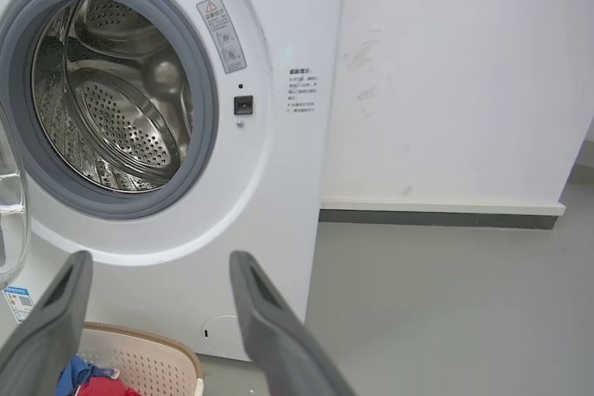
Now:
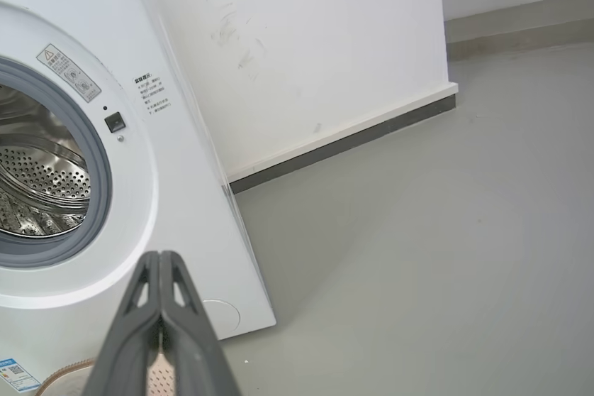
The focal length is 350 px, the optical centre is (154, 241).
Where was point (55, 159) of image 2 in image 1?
[138, 114]
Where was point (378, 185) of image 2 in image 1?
[445, 273]
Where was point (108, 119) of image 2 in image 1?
[237, 99]
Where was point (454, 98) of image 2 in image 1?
[554, 219]
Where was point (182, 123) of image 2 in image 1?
[315, 134]
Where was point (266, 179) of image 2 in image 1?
[330, 219]
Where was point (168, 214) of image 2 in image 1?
[250, 219]
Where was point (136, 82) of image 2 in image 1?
[290, 73]
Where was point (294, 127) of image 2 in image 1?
[383, 180]
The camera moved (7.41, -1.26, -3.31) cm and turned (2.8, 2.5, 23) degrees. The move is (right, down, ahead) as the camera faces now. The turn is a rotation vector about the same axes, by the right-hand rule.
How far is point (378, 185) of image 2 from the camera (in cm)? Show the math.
In image 1: (445, 273)
Lens distortion: too large to triangulate
Estimated depth ≈ 87.6 cm
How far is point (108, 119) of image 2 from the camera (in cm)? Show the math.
In image 1: (237, 99)
Lens distortion: small
Without the rotation = (237, 99) rotated by (-2.8, -2.5, -23) degrees = (163, 101)
Disparity in x = 163 − 108 = 55 px
Pixels from centre = 163 − 154 = 9 px
Depth = (focal length × move right − pixels from centre × move ahead) / disparity = (350 × 7.41 − 9 × (-3.31)) / 55 = (2593.5 − (-29.79)) / 55 = 2623.29 / 55 = 47.7 cm
